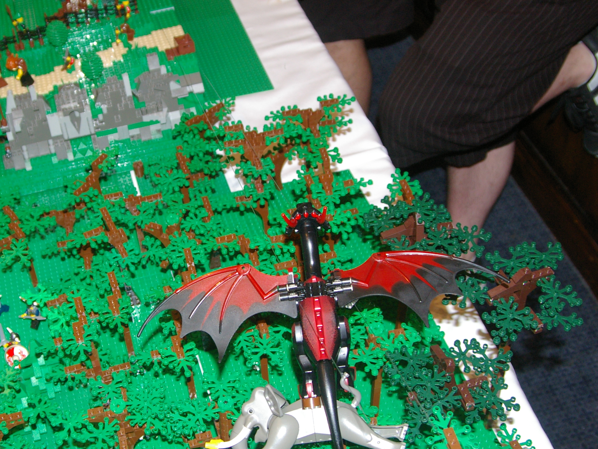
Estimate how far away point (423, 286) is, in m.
0.850
